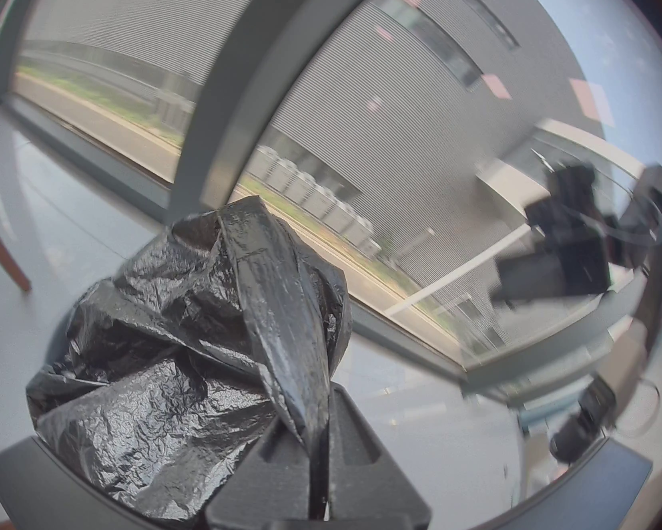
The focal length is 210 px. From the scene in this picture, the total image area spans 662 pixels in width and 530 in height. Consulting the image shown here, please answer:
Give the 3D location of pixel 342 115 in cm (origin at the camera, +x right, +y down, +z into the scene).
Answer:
(2.6, -28.1, 34.5)

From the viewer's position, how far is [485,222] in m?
0.469

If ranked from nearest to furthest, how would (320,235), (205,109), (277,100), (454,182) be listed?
(205,109), (277,100), (454,182), (320,235)

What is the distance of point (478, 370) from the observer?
3.044 feet

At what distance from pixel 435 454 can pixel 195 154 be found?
114.6 centimetres

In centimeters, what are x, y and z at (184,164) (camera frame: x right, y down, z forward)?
(-21.6, -15.5, 25.2)

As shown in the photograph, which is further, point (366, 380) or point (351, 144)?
point (366, 380)

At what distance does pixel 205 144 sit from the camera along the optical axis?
23.5 cm

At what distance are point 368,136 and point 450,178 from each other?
0.657ft

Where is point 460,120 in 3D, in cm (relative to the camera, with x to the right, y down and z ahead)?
(25.7, -28.3, 32.6)

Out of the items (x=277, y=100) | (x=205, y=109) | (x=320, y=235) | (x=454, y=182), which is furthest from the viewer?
(x=320, y=235)

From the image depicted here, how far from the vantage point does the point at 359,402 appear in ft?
1.747

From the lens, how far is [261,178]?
437 mm

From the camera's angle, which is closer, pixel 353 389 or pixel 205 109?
pixel 205 109

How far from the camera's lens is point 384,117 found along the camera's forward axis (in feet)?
1.122

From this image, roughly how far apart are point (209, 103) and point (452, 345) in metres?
1.135

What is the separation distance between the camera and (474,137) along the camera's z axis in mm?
342

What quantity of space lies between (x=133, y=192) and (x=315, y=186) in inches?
17.69

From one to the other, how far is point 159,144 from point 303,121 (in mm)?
365

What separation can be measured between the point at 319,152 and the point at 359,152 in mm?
80

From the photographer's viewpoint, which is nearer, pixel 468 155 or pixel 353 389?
pixel 468 155

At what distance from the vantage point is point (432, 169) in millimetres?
400

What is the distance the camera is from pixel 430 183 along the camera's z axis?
1.381 feet
